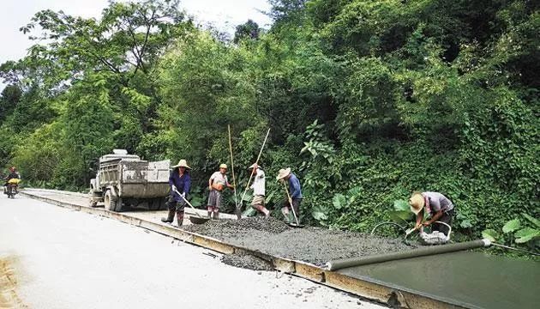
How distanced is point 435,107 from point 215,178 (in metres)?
5.59

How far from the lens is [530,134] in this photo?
8320mm

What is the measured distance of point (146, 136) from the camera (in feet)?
68.3

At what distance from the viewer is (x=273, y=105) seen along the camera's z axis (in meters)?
12.8

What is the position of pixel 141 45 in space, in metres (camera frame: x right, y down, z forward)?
(-6.99, -5.92, 22.80)

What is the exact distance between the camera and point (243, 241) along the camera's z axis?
7652 mm

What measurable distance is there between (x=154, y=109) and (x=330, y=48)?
14.2m

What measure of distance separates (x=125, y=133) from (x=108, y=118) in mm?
1160

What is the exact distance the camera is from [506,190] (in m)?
8.17

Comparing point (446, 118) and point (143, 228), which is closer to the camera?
point (446, 118)

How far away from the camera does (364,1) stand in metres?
11.0

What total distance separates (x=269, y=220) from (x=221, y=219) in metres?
1.23

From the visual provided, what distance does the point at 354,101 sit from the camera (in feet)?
33.2

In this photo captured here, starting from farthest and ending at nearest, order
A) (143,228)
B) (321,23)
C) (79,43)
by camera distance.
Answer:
(79,43) → (321,23) → (143,228)

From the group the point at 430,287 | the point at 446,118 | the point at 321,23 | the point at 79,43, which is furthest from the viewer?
the point at 79,43

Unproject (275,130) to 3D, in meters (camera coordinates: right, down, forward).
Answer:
(0.17, -0.75, 12.90)

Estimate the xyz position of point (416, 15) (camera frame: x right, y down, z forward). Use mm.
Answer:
(3747, -3571, 10789)

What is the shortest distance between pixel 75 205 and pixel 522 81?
15.0 metres

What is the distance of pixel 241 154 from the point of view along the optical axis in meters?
13.1

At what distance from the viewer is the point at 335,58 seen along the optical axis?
10.9 metres

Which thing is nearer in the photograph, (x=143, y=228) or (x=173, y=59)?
(x=143, y=228)

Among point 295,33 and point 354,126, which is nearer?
point 354,126

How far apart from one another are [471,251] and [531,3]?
574cm
